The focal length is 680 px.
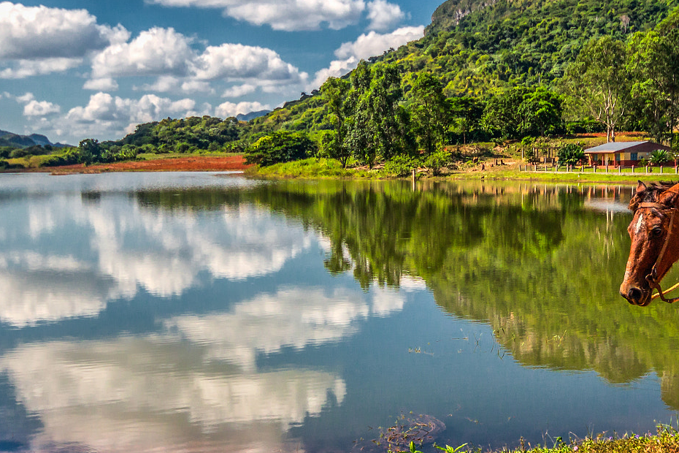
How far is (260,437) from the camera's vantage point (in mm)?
10978

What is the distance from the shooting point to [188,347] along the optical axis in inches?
647

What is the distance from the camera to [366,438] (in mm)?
10706

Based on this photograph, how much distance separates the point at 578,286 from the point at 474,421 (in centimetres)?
1123

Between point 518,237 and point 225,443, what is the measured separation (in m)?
24.2

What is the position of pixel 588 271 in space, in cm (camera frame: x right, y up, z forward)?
(843, -161, 2321)

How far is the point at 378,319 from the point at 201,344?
4.88 metres

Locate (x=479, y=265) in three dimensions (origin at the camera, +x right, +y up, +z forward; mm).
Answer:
(5241, -1557, 25681)

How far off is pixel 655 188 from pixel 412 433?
5.64 m

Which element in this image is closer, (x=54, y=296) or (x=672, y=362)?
(x=672, y=362)

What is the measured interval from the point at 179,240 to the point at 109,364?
75.0 feet

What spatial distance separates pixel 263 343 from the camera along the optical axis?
16.6 m

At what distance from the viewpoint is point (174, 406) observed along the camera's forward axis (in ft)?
41.1

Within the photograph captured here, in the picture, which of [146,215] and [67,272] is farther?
[146,215]

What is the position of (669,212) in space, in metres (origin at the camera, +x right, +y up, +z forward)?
(3.17, 0.11, 6.60)

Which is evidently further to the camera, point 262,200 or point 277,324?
point 262,200

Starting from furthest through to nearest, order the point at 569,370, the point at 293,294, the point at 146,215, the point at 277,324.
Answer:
the point at 146,215 > the point at 293,294 > the point at 277,324 > the point at 569,370

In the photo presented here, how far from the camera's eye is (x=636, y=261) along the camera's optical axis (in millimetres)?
6418

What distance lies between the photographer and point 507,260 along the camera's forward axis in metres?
26.3

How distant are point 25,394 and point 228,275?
13.3m

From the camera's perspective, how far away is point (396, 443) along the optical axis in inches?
410

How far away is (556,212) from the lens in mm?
43708

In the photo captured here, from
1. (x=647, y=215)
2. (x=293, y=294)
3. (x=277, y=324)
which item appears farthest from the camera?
(x=293, y=294)
